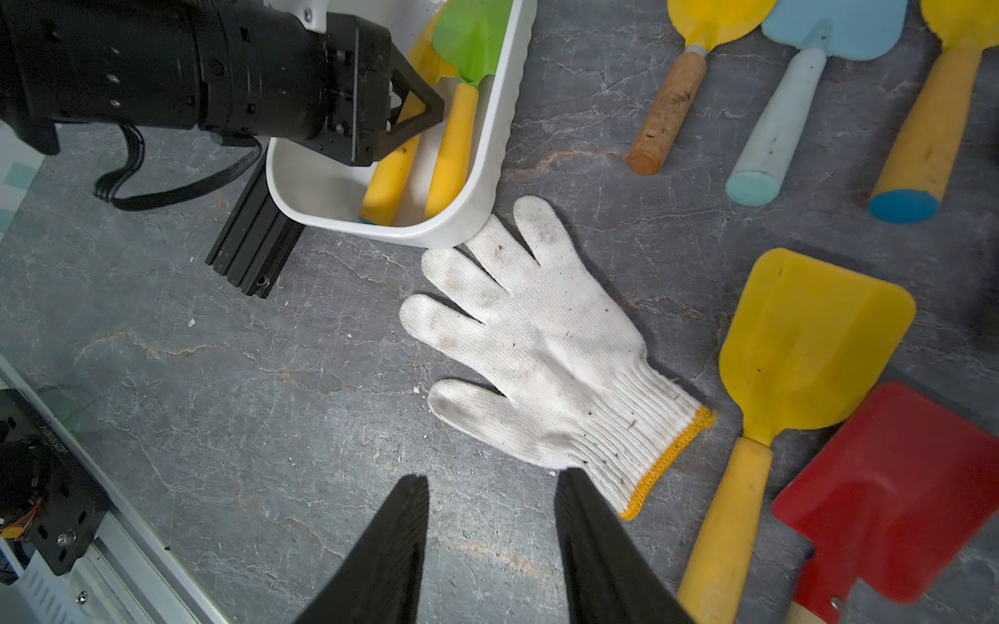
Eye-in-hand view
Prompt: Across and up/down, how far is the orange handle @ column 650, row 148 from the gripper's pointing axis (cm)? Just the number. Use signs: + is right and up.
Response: 9.7, 7.0

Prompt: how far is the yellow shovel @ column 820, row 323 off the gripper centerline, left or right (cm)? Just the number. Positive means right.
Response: 18.8

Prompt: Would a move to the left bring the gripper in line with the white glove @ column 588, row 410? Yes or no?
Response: no

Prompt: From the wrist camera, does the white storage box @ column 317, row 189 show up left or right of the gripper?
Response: left

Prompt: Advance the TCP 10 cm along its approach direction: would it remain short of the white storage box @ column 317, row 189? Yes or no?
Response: yes

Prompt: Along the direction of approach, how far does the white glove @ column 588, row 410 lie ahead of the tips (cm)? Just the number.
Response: 10.7

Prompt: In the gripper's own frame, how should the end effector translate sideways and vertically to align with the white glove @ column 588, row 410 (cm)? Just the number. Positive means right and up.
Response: 6.0, -6.8

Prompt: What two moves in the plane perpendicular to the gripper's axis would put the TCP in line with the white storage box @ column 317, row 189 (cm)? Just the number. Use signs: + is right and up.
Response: -14.3, 3.8

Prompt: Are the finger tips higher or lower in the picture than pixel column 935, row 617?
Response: higher

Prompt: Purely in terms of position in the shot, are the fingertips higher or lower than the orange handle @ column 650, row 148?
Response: lower

